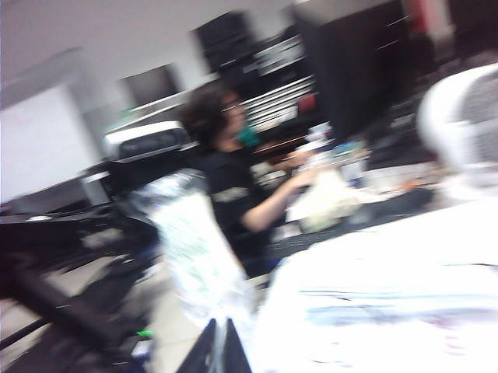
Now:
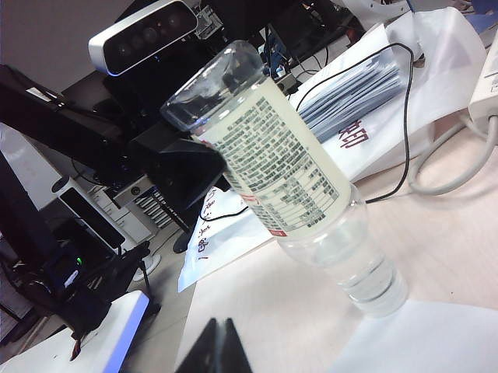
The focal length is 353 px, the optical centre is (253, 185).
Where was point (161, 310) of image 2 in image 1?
[153, 325]
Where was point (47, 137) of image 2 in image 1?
moved
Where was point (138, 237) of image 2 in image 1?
hidden
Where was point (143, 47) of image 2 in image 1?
moved
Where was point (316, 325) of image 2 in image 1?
out of view
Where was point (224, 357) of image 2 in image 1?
on the gripper
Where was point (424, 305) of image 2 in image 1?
out of view
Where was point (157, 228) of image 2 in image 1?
hidden
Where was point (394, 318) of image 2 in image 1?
out of view
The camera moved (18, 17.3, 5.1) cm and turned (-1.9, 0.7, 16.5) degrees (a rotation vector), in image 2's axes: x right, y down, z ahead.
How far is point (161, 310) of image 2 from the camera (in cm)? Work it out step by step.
Match in image 1: (153, 325)
Lens distortion: small
With the camera's turn undone = (153, 325) rotated by (1.9, -0.7, -16.5) degrees = (192, 335)
Parallax in x = 192 - 161 = 31 px
Pixels from centre = 192 - 253 = -61 px
Depth = (focal length * move right - pixels from centre * move ahead) / parallax = (353 * 18 - (-61) * 5.1) / 31 = (6354 - (-311.1)) / 31 = 6665.1 / 31 = 215.0 cm
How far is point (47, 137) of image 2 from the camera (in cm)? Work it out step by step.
Match in image 1: it moved, so can't triangulate
Estimated depth ≈ 39.5 cm
